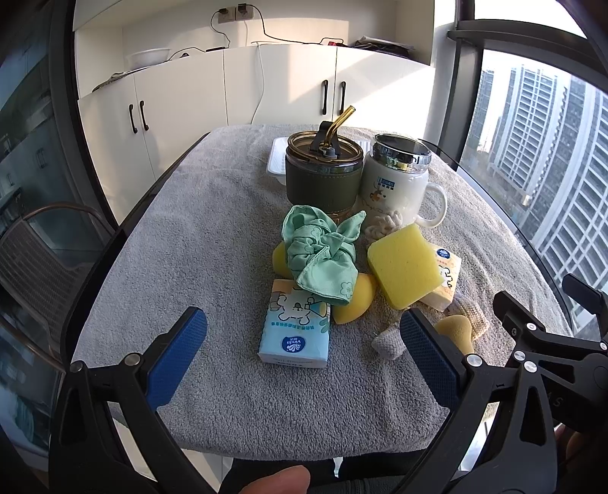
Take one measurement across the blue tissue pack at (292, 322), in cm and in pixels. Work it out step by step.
Real size ~ 5.3 cm
Edge pixels: (264, 319), (329, 328)
Size in pixels = sqrt((329 - 264)**2 + (328 - 319)**2) = 66 px
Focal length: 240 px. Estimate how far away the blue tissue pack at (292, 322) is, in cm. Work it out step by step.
Depth = focal length * real size / size in pixels = 240 * 5.3 / 66 = 19.3 cm
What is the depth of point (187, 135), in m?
0.76
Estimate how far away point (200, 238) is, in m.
0.29
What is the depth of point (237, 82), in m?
0.65
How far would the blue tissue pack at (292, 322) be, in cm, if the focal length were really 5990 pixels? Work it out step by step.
Depth = focal length * real size / size in pixels = 5990 * 5.3 / 66 = 481.0 cm
